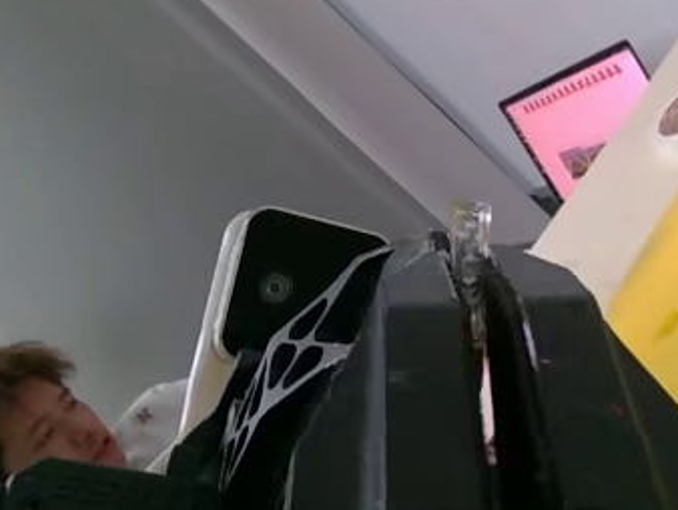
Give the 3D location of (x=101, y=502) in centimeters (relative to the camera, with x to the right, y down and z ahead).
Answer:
(-3.9, 4.1, 13.6)

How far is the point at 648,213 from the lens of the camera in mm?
621

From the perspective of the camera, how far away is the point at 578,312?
7.3 cm

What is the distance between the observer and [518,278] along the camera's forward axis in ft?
0.267

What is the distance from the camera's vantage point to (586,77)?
1166mm

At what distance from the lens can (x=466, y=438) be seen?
2.46 inches

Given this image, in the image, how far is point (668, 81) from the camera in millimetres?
784

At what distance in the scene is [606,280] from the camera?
601 mm

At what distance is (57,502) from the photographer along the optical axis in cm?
13.4

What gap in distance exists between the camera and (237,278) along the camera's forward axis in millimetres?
198
